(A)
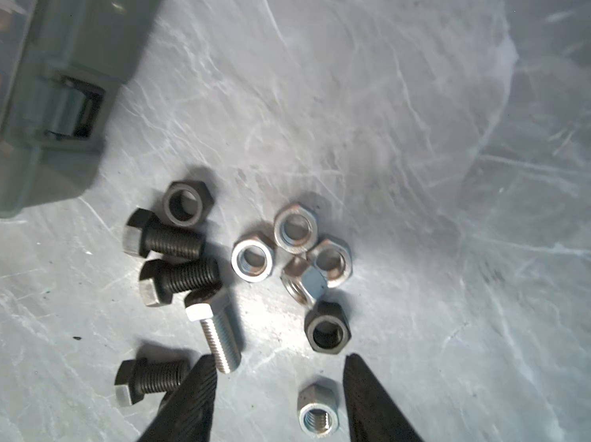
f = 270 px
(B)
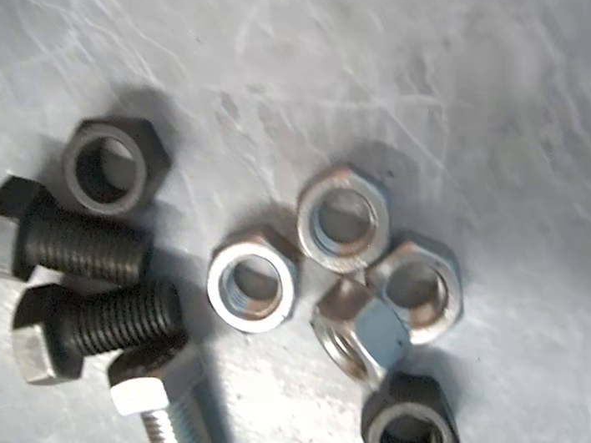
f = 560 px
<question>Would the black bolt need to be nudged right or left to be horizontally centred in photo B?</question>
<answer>right</answer>
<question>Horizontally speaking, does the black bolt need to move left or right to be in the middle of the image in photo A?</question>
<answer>right</answer>
